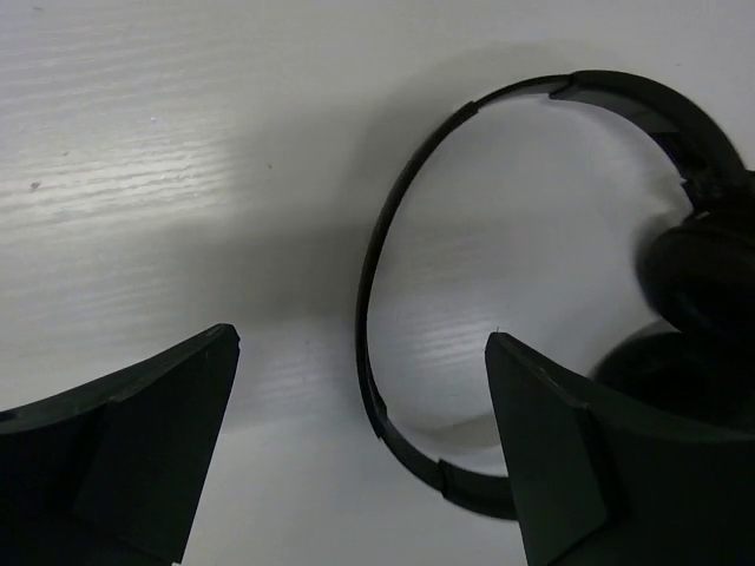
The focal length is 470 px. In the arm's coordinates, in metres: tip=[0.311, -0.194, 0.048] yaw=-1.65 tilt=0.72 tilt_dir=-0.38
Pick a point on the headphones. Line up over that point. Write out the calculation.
Headphones: pixel (690, 372)
Going straight down, the gripper lands at: (337, 307)
Gap right in the picture ≈ 0.145 m
Gap up in the picture ≈ -0.027 m
Picture right, in the arm's axes = (cos(yaw), sin(yaw)) = (cos(-1.65), sin(-1.65)) = (-0.079, -0.997)
Picture up, in the arm's axes = (-sin(yaw), cos(yaw)) = (0.997, -0.079)
Move = gap right × picture right + gap up × picture up = 0.145 × (-0.079, -0.997) + (-0.027) × (0.997, -0.079) = (-0.038, -0.142) m
New position = tip + move = (0.311, -0.194) + (-0.038, -0.142) = (0.273, -0.336) m
Distance to move = √((-0.038)² + (-0.142)²) = 0.147 m
Lined up before moving (within 0.02 m)? 0.147 ≥ 0.02, so no
